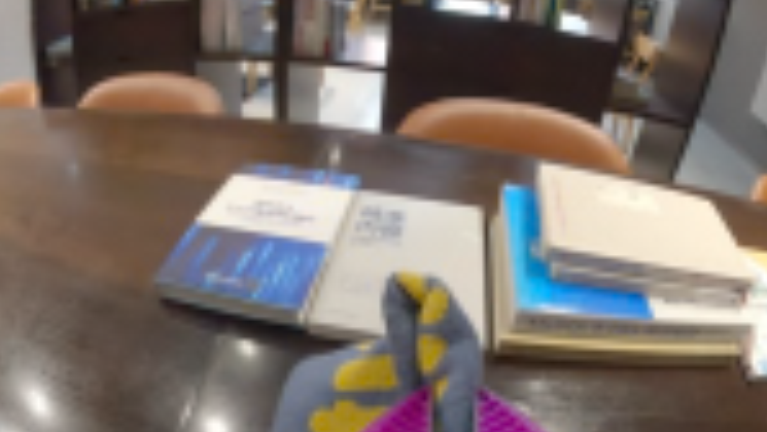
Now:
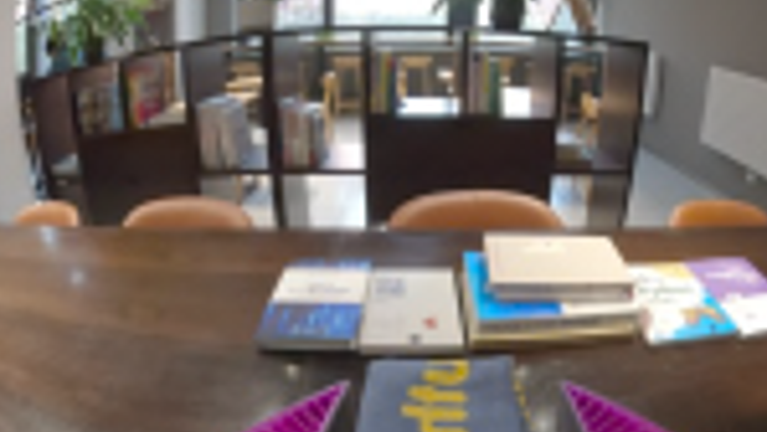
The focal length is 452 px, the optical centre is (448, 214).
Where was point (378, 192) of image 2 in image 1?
[398, 93]
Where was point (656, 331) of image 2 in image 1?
[760, 357]
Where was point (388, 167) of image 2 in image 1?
[414, 65]
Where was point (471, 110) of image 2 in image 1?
[522, 17]
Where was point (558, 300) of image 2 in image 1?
[644, 291]
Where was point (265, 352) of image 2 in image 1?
[170, 305]
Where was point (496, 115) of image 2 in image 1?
[551, 27]
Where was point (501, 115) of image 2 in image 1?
[557, 28]
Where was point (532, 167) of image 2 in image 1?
[584, 94]
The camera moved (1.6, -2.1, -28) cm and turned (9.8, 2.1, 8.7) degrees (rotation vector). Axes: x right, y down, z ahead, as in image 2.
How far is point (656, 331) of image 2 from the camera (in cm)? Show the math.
In image 1: (760, 357)
Lens distortion: too large to triangulate
Estimated depth: about 64.5 cm
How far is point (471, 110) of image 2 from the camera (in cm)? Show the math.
In image 1: (522, 17)
Lens distortion: too large to triangulate
Estimated depth: about 169.6 cm
